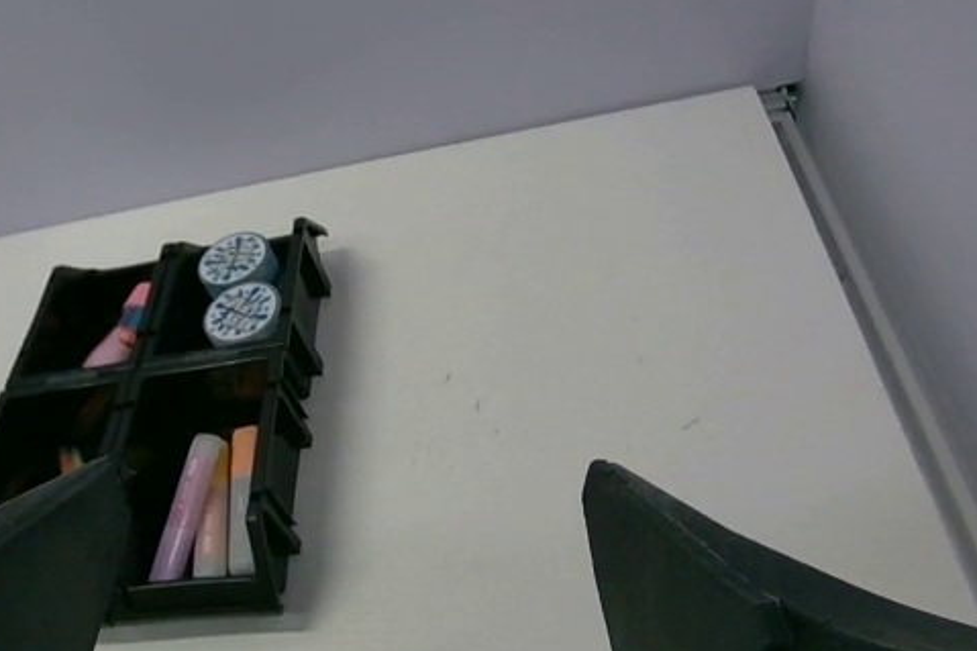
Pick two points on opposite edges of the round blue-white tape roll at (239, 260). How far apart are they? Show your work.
Physical size ≈ 6.6 cm
Opposite edges: (197, 272), (272, 253)
Size in the image = √((272 - 197)² + (272 - 253)²) = 77 px
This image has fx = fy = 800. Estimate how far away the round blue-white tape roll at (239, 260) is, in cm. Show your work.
Distance from the camera = focal length × physical size / size in the image = 800 × 6.6 / 77 = 68.6 cm
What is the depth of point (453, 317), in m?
0.66
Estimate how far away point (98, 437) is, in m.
0.66
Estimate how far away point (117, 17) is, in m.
0.72
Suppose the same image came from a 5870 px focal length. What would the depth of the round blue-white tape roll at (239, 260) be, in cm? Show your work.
Distance from the camera = focal length × physical size / size in the image = 5870 × 6.6 / 77 = 503.1 cm
